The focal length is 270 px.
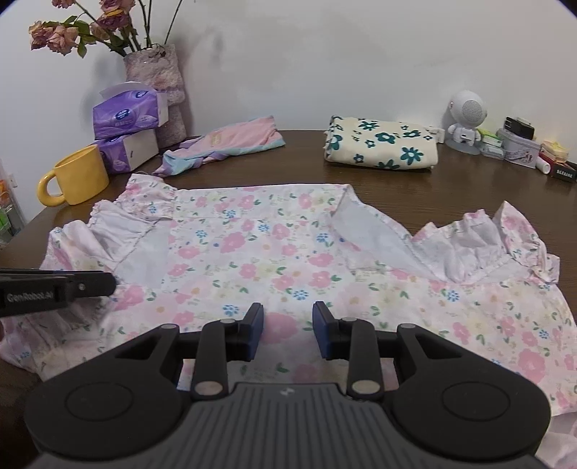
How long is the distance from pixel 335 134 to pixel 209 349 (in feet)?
1.136

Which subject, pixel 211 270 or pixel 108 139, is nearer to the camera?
pixel 211 270

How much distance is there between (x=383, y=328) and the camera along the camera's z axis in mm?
159

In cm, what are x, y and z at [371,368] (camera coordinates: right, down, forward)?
(2.2, 3.3, 6.4)

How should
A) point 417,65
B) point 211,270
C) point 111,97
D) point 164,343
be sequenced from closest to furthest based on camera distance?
point 164,343 < point 211,270 < point 111,97 < point 417,65

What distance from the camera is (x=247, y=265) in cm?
21.5

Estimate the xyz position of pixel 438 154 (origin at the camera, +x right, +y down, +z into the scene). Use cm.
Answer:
(28.4, -17.0, 43.2)

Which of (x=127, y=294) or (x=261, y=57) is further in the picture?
(x=261, y=57)

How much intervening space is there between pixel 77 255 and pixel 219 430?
0.724 feet

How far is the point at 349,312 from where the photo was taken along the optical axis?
171 mm

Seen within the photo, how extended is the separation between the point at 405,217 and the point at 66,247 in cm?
32.8

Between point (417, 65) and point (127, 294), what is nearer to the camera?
point (127, 294)

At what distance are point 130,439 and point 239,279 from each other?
17.0 centimetres

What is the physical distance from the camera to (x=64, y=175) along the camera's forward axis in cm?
32.4

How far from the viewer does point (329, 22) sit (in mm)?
417

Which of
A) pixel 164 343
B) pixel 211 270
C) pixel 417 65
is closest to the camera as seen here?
pixel 164 343

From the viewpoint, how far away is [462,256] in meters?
0.194

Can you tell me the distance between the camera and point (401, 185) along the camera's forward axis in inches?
12.73

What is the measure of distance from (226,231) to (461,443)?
0.243m

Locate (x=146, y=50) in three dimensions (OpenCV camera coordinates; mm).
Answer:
(-294, -403, 393)

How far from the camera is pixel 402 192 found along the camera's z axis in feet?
1.008

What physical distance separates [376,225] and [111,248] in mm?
261

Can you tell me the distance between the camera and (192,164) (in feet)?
1.306
